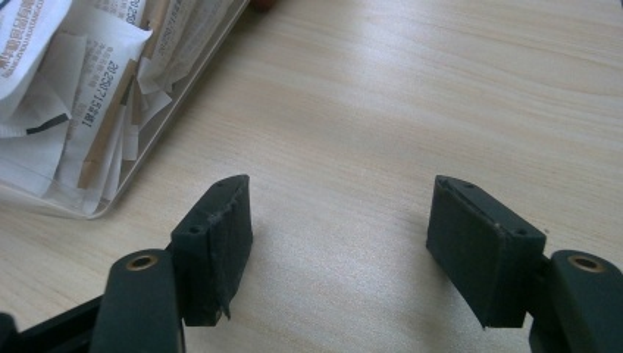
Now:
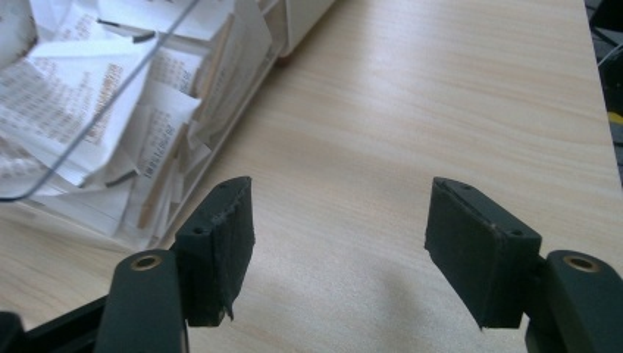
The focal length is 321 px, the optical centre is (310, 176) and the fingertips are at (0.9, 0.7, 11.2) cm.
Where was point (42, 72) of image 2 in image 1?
out of view
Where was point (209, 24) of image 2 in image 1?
out of view
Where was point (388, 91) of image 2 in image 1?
[384, 39]
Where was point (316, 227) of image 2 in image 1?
[296, 188]
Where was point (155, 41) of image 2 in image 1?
out of view
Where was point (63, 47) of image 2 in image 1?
out of view
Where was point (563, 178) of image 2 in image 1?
[583, 134]
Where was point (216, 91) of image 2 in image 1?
[172, 23]
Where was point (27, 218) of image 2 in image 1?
out of view
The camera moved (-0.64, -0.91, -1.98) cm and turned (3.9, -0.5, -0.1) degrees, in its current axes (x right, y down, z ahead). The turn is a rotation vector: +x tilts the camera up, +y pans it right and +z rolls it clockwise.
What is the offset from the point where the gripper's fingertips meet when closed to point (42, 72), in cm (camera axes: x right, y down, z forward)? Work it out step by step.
In image 1: out of view, so can't triangulate
Depth ≈ 11.8 cm
Right of the camera ≈ -10.0 cm
Down from the camera ≈ -3.8 cm
Offset = (right, down, depth) - fingertips = (-10.0, -3.8, 11.8) - (0.9, 0.7, 11.2) = (-10.9, -4.5, 0.6) cm
Between the fingers? no
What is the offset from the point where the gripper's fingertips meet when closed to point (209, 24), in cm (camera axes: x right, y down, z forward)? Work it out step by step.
In image 1: out of view, so can't triangulate
Depth ≈ 12.7 cm
Right of the camera = (x - centre x) · depth / focal length = (209 - 310) · 12.7 / 321 = -4.0 cm
Down from the camera = (y - centre y) · depth / focal length = (24 - 176) · 12.7 / 321 = -6.0 cm
Offset = (right, down, depth) - fingertips = (-4.0, -6.0, 12.7) - (0.9, 0.7, 11.2) = (-4.9, -6.7, 1.5) cm
Between the fingers? no
